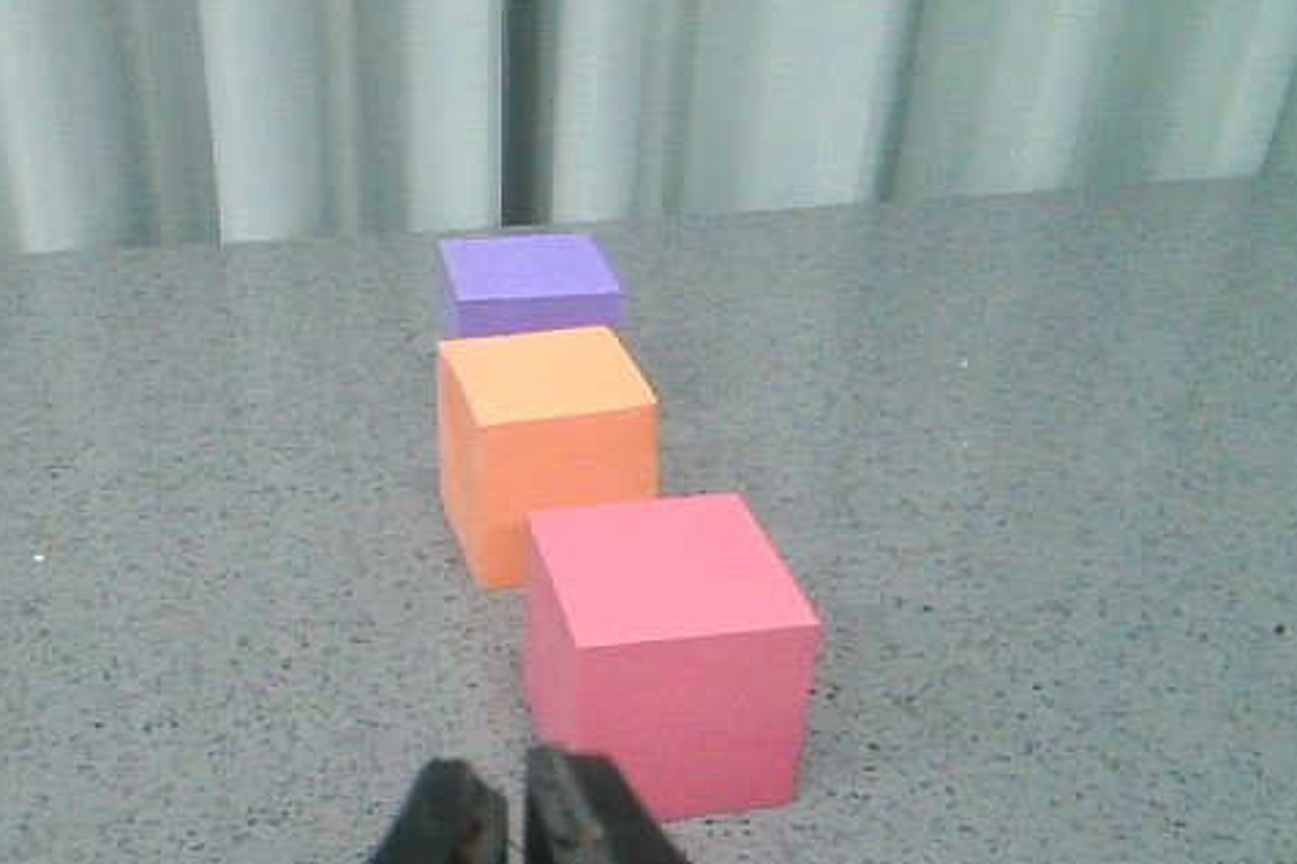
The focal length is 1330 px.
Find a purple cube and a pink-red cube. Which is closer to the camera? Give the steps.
Purple cube: at (549, 279), depth ~ 49.2 cm
Pink-red cube: at (668, 647), depth ~ 31.1 cm
Compare the depths: 31.1 < 49.2
Closer: pink-red cube
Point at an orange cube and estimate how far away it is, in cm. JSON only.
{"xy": [543, 410], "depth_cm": 40.0}
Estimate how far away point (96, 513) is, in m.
0.46
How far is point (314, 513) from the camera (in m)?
0.47
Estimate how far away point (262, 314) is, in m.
0.60
